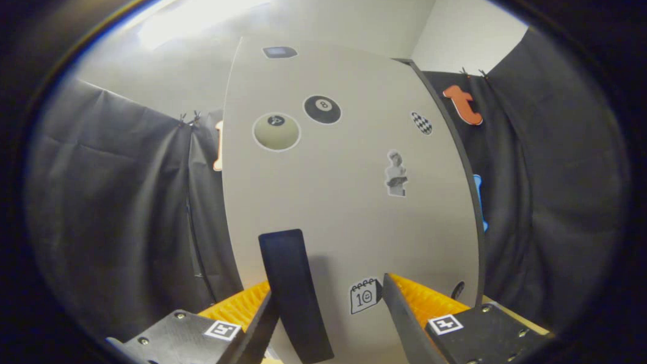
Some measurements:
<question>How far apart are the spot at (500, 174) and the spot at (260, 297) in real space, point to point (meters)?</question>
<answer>approx 1.180 meters</answer>
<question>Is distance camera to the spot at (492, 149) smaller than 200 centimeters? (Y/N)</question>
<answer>Y</answer>
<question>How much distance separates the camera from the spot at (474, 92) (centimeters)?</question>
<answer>It's roughly 81.9 centimeters from the lens.</answer>
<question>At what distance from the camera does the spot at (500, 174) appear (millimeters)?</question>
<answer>Roughly 753 millimeters.</answer>
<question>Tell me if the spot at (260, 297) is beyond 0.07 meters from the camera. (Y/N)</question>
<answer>Y</answer>
